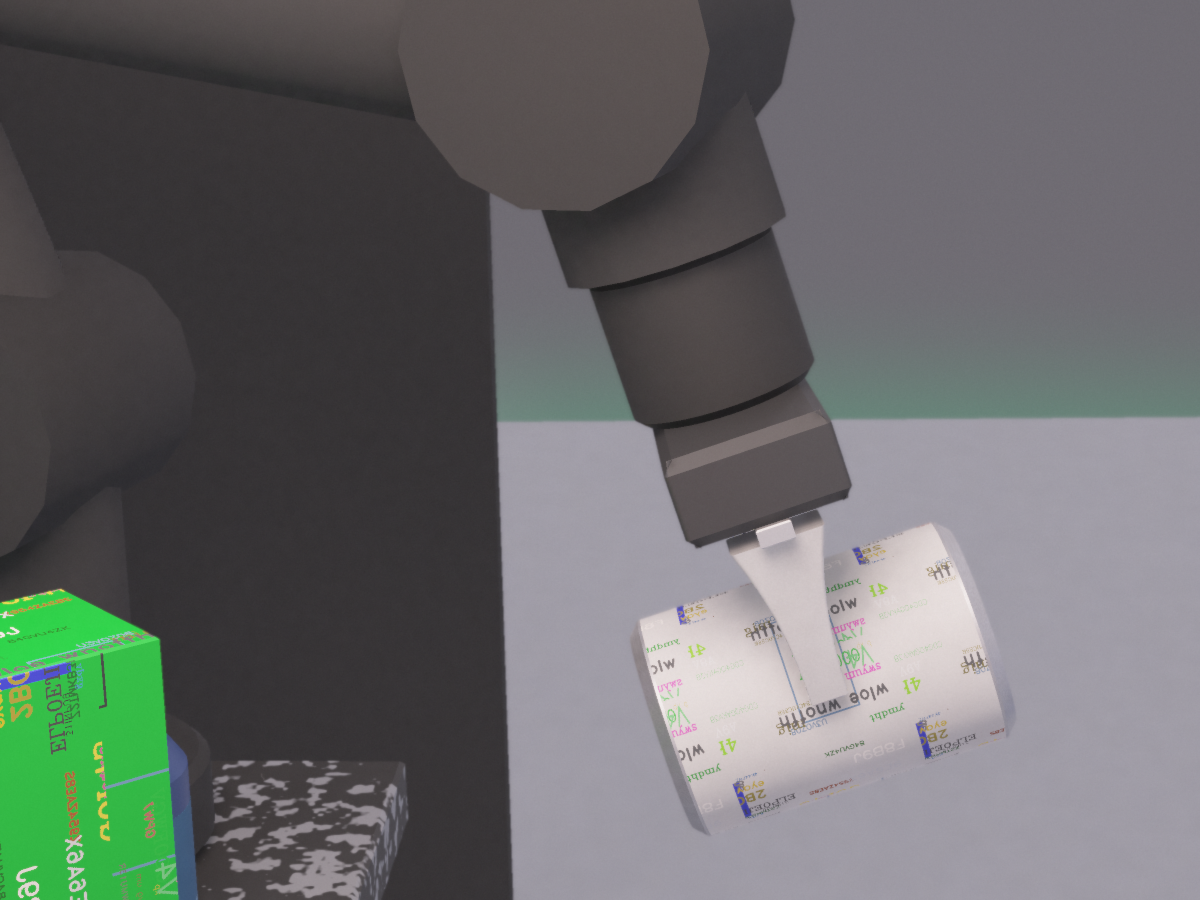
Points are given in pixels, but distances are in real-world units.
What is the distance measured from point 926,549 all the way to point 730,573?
3.500 m

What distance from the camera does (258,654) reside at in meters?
1.256

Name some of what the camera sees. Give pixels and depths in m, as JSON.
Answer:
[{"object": "can", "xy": [765, 713], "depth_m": 0.730}]

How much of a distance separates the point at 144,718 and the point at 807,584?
20.1 cm

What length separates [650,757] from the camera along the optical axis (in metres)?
3.409

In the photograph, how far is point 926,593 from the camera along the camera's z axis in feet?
2.402

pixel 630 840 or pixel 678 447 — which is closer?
pixel 678 447

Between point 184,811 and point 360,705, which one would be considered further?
point 360,705

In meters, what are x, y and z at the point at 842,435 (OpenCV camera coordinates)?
(0.536, -0.032, 5.167)

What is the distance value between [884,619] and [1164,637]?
3.248 meters

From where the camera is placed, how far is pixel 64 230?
1.201 m

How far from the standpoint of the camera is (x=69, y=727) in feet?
2.031

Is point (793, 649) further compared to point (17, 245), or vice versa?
point (17, 245)

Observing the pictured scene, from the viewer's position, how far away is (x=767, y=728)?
0.730 meters

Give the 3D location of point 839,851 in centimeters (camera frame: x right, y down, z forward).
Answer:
(31.6, 53.0, 308.5)

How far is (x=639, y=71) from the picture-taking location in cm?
66.6

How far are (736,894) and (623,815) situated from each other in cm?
28.9

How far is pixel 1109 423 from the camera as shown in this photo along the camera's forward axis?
17.122 ft
